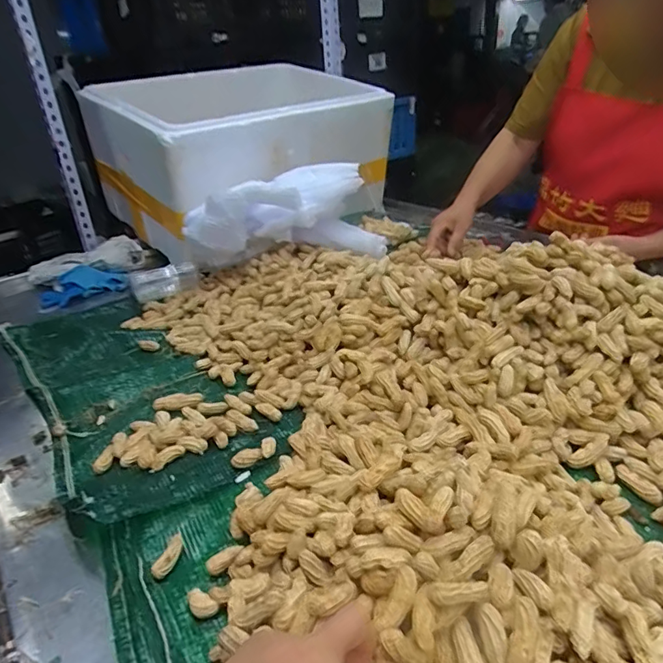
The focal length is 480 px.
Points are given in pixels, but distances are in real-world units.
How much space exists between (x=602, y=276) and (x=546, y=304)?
81 mm

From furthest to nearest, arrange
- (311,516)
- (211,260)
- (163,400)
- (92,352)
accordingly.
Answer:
(211,260), (92,352), (163,400), (311,516)

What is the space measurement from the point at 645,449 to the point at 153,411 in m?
0.59

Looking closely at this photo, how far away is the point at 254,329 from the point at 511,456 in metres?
0.43

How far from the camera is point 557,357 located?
22.54 inches

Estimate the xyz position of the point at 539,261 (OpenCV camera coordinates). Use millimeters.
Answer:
(278, -94, 648)

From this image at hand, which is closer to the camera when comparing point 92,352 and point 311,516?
point 311,516

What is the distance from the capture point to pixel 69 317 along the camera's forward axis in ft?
2.97

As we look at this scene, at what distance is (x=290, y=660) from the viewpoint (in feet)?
0.89

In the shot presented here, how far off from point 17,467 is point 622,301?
29.92 inches

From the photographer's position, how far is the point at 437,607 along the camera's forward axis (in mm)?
325

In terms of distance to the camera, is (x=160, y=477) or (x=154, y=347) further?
(x=154, y=347)

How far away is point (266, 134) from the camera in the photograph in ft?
3.34

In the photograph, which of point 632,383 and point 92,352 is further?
point 92,352

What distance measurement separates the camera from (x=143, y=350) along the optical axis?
798 millimetres

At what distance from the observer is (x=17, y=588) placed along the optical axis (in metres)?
0.44

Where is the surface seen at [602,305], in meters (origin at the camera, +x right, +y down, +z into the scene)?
(0.332, -0.032, 0.594)

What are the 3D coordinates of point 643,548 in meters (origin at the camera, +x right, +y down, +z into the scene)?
(0.269, 0.187, 0.418)

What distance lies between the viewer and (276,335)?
2.352 ft

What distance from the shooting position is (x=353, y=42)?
179.7cm

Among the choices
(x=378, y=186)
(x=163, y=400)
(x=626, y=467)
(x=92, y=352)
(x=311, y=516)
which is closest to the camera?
(x=311, y=516)

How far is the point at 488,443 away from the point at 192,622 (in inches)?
12.41

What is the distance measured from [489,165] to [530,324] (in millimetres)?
601
